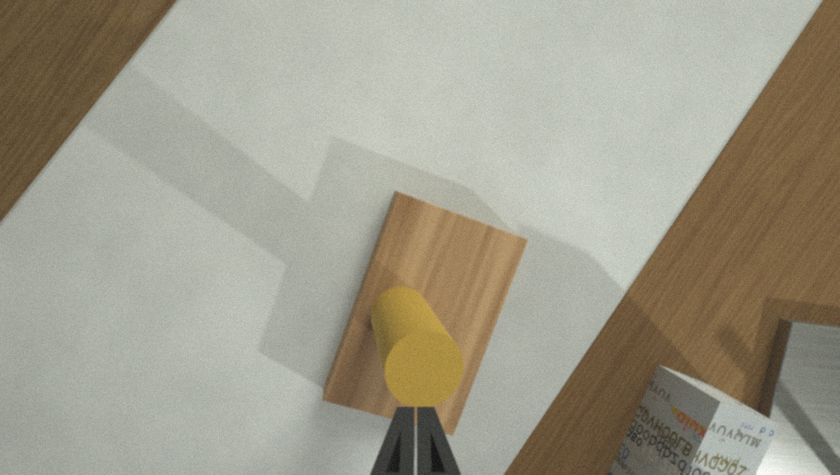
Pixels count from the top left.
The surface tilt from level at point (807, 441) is 0 degrees.
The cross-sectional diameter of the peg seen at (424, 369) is 1.1 inches.
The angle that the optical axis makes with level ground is 78 degrees.
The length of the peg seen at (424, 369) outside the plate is 2.6 inches.
